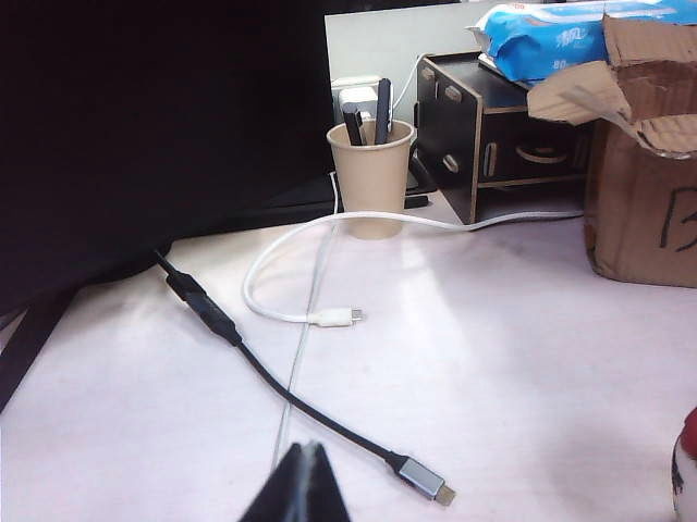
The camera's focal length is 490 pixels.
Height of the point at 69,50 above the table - 0.19 m
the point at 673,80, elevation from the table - 0.13 m
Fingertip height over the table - 0.15 m
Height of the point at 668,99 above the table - 0.11 m
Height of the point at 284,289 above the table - 0.00 m
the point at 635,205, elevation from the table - 0.06 m
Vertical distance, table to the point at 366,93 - 0.09 m
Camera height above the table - 0.23 m
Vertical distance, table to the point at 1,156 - 0.14 m
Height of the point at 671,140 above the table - 0.13 m
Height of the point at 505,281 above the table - 0.00 m
